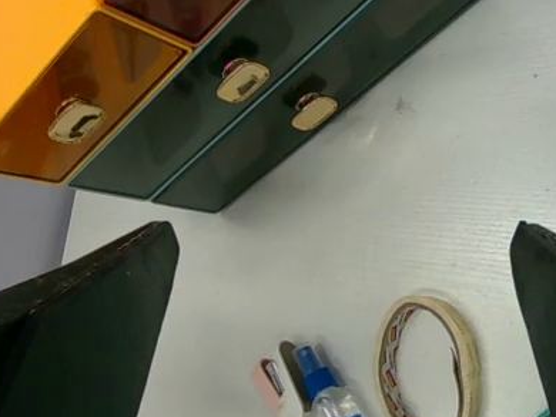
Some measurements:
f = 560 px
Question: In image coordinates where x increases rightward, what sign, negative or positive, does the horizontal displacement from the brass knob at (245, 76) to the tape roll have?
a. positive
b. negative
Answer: a

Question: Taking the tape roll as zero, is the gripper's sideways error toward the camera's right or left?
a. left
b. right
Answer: a

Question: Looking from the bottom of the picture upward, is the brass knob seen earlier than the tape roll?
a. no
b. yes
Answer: a

